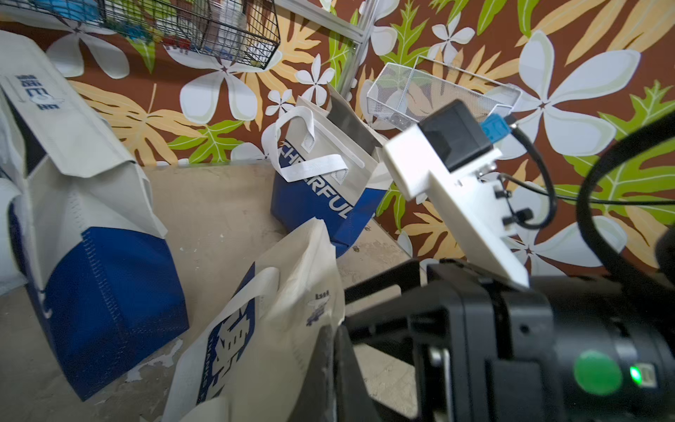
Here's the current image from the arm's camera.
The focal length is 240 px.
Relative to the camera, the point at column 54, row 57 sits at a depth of 38 centimeters.
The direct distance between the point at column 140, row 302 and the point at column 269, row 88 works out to 56 centimeters.
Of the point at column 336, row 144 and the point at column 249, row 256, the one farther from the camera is the point at column 249, row 256.
